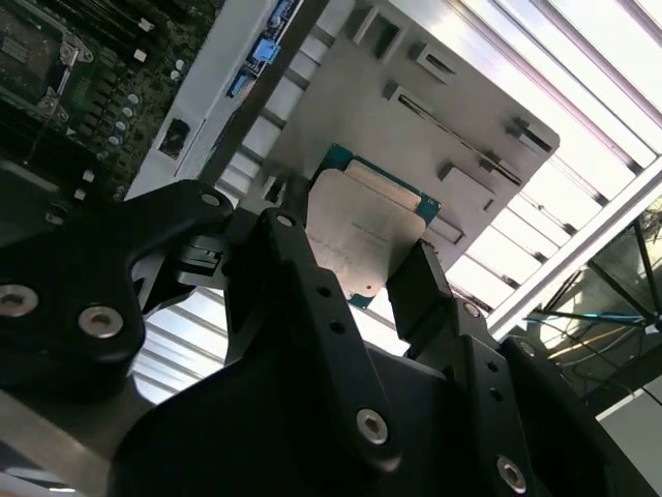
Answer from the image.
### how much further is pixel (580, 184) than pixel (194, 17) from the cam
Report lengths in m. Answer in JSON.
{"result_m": 0.085}

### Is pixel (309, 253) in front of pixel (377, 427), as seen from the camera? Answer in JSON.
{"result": false}

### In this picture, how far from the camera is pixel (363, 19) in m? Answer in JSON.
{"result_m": 0.320}

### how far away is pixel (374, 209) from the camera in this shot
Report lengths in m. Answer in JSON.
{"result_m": 0.139}

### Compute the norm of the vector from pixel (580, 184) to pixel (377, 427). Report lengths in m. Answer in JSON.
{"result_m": 0.416}

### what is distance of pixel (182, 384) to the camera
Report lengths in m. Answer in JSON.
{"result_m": 0.504}

